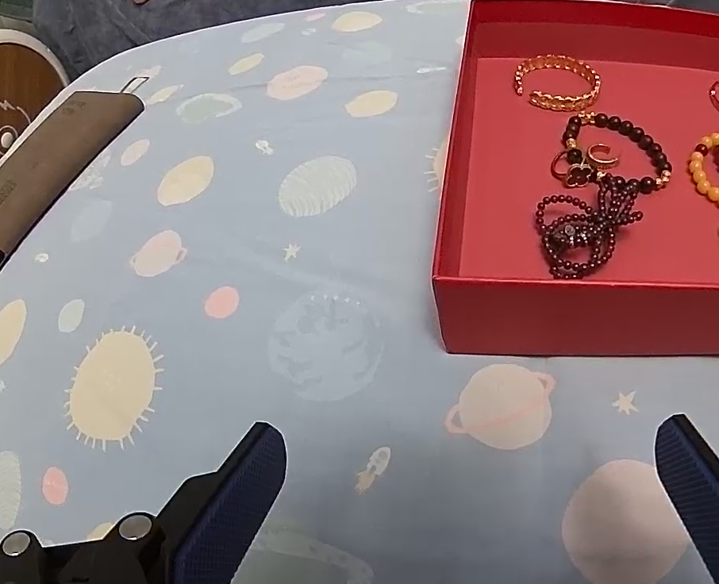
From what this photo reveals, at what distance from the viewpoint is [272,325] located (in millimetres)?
224

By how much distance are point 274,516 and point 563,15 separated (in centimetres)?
33.3

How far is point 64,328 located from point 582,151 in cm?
31.6

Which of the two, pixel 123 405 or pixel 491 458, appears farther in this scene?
pixel 123 405

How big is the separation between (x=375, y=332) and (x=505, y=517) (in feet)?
0.307

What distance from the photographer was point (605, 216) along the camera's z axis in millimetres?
197

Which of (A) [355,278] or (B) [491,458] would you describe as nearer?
(B) [491,458]

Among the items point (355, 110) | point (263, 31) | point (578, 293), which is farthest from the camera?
point (263, 31)

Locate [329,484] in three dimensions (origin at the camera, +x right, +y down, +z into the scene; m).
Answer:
(-0.014, 0.073, 0.176)

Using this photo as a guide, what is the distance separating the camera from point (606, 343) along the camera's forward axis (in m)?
0.161

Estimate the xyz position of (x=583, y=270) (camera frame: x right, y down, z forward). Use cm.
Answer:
(9.4, -0.9, 19.1)

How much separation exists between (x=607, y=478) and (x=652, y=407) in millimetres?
34

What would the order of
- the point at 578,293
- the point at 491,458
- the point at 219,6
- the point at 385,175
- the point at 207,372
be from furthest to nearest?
the point at 219,6
the point at 385,175
the point at 207,372
the point at 491,458
the point at 578,293

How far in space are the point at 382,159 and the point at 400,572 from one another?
211 millimetres

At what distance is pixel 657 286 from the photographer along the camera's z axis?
5.09 inches

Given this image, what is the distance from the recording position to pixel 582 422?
0.161 m

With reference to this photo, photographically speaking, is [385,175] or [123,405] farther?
[385,175]

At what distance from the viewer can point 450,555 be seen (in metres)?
0.149

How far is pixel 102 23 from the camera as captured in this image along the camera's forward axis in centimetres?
89.9

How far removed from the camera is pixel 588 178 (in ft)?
0.718

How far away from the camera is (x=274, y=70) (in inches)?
14.69

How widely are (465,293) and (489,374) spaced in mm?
47

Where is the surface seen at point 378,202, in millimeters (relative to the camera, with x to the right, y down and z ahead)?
(9, -46, 252)
